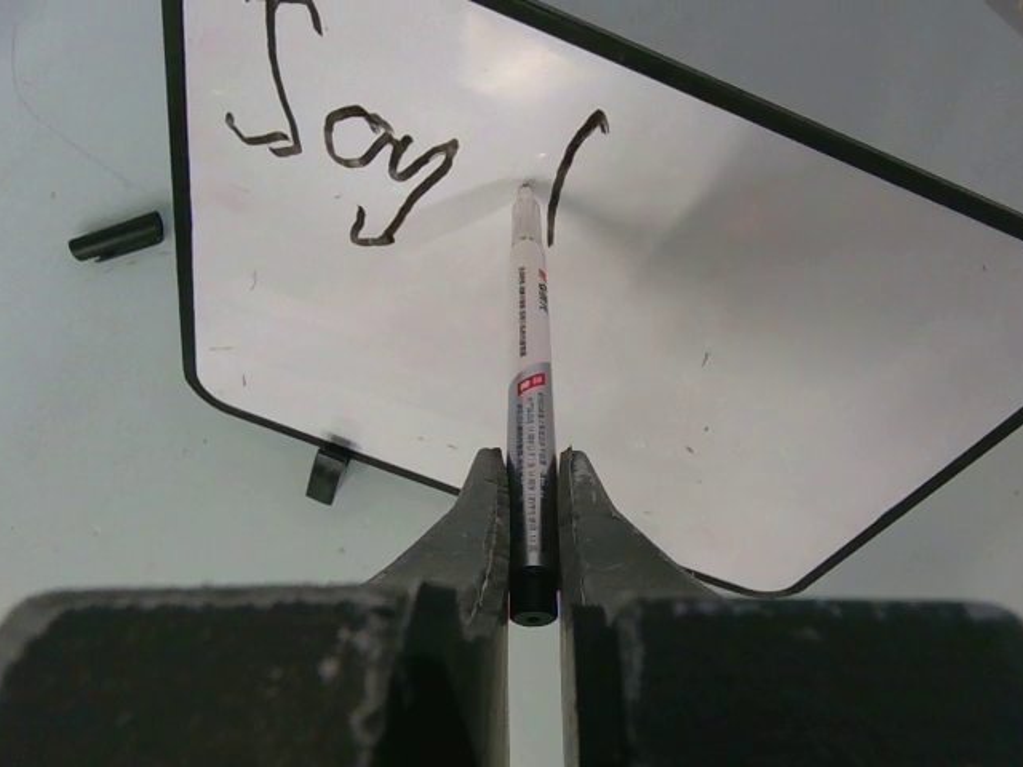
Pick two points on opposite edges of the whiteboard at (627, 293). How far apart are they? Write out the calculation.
True span ≈ 30.6 cm
Edges: (173, 136), (1013, 428)
Span in pixels = √((1013 - 173)² + (428 - 136)²) = 889 px
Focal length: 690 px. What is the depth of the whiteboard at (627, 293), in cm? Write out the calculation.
Distance = focal length · true span / span in pixels = 690 · 30.6 / 889 = 23.8 cm
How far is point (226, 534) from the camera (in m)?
0.326
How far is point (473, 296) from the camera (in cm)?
25.0
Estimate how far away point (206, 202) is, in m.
0.240
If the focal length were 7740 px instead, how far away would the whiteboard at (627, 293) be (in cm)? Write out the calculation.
Distance = focal length · true span / span in pixels = 7740 · 30.6 / 889 = 266.4 cm
